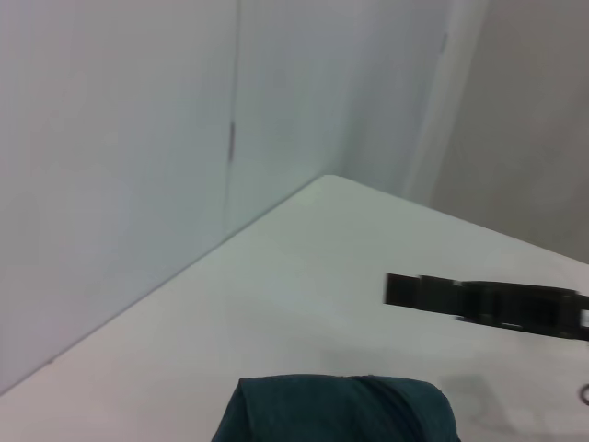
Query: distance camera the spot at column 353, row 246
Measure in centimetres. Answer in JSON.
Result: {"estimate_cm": 66.5}
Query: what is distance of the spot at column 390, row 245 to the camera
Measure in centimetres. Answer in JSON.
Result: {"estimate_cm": 68.0}
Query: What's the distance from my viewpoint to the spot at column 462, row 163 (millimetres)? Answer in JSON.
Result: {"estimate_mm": 1369}
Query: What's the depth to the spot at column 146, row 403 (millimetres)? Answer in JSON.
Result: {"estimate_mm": 428}
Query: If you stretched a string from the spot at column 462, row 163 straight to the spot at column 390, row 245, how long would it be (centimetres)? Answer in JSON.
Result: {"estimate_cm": 77.1}
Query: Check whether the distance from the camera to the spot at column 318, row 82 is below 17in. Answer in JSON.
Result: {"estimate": false}
